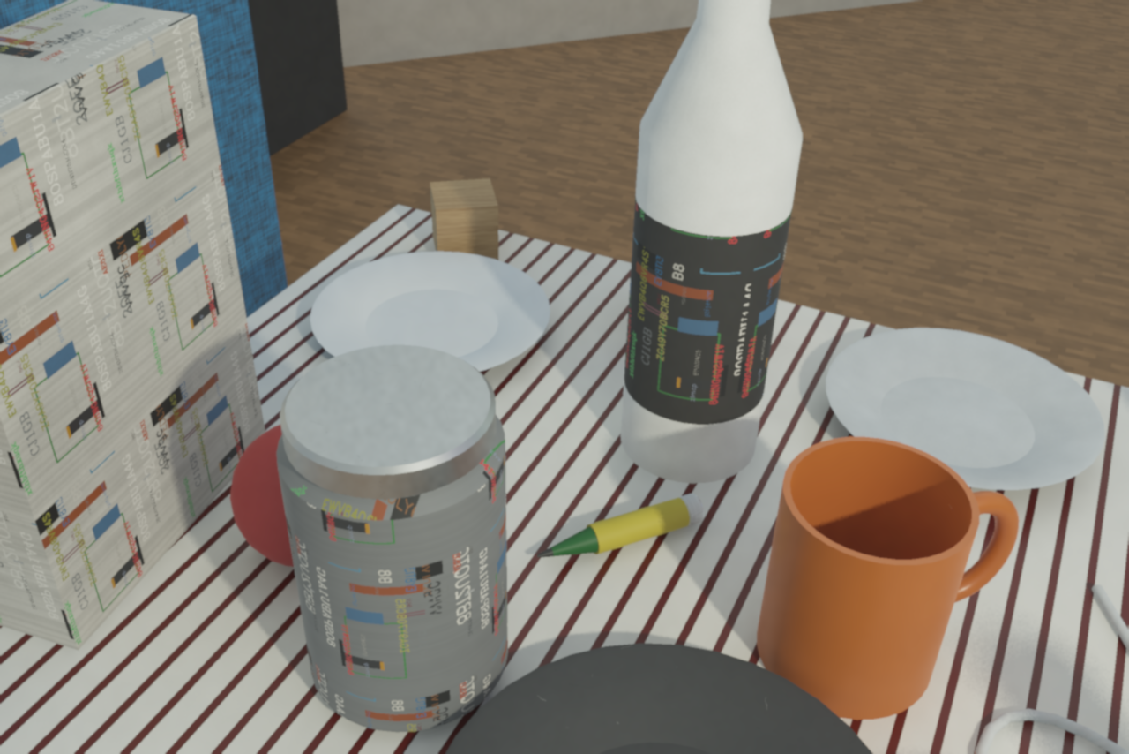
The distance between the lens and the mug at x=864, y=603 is 45.0 cm.
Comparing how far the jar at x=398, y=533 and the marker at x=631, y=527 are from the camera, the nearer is the jar.
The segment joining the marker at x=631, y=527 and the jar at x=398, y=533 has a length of 18.3 cm.
